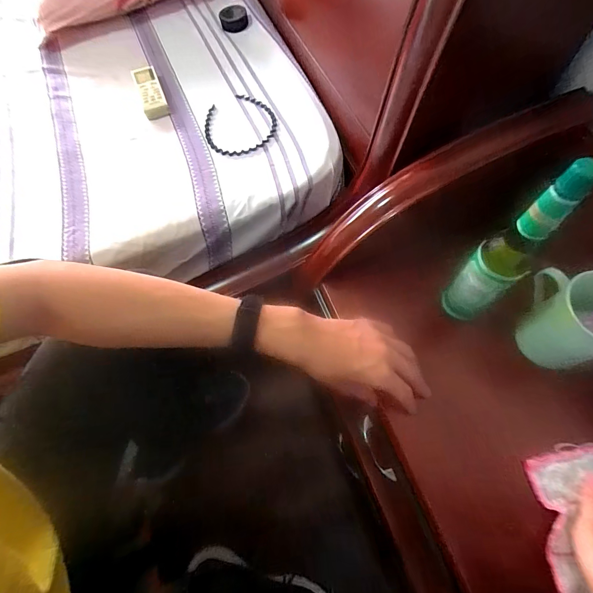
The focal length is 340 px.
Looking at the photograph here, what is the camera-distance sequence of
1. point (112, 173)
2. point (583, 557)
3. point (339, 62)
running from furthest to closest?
point (339, 62)
point (112, 173)
point (583, 557)

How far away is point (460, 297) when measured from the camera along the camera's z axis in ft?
1.28

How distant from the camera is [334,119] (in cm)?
70.3

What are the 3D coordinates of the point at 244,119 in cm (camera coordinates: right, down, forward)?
(-9.2, -31.4, 59.6)

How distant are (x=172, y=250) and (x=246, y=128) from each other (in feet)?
0.81

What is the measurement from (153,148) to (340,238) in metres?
0.39

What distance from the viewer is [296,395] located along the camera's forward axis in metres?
0.93

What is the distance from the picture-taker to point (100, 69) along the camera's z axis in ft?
2.18

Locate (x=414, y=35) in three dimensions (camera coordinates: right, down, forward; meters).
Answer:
(0.122, -0.271, 0.349)

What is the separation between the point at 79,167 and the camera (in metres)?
0.56

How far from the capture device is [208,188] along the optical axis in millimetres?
528

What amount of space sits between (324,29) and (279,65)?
56.6 centimetres

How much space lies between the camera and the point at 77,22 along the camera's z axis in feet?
2.50

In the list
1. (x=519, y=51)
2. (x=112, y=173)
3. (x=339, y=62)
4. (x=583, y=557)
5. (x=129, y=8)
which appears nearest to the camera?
(x=583, y=557)

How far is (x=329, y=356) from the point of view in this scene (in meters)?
0.34

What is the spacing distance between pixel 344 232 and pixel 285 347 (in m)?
0.19

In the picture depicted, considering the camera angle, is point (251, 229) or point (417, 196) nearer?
point (417, 196)

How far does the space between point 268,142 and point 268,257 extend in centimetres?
18.7

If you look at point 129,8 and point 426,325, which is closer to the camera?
point 426,325

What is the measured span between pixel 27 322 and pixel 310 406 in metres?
0.77

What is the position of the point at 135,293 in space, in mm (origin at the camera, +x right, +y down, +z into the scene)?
(-147, -2, 306)

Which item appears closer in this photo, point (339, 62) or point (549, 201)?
point (549, 201)

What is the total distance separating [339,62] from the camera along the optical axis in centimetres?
119.0
